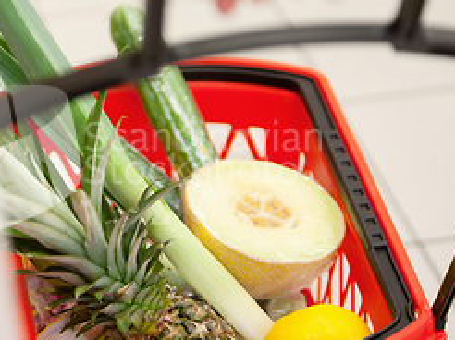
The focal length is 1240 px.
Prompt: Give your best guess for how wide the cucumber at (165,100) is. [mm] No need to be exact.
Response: 40 mm

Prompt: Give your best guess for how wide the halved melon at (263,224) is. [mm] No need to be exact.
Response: 134 mm

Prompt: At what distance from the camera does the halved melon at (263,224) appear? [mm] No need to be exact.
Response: 1028 mm

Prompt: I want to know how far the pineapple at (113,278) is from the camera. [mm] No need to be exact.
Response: 937 mm

